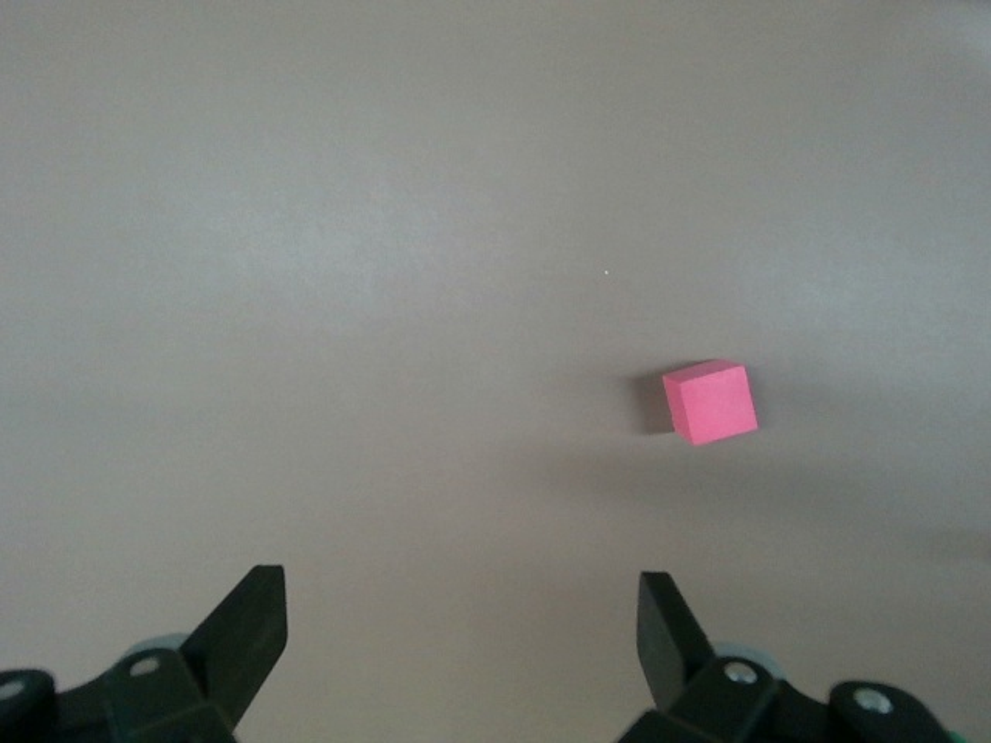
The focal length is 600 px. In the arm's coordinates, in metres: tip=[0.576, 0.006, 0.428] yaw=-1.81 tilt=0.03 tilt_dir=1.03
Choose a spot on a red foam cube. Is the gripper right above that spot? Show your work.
Red foam cube: pixel (709, 400)
Spot straight below the gripper: (503, 406)
Offset right in the image ≈ 0.184 m
Offset up in the image ≈ 0.010 m
Image right, in the arm's axes = (cos(yaw), sin(yaw)) = (cos(-1.81), sin(-1.81)) = (-0.237, -0.972)
Image up, in the arm's axes = (-sin(yaw), cos(yaw)) = (0.972, -0.237)
Move = offset right × image right + offset up × image up = 0.184 × (-0.237, -0.972) + 0.010 × (0.972, -0.237) = (-0.034, -0.181) m
Goal = tip + move = (0.576, 0.006) + (-0.034, -0.181) = (0.542, -0.175) m
Distance to move = √((-0.034)² + (-0.181)²) = 0.184 m
Lined up (within 0.02 m)? 0.184 ≥ 0.02, so no
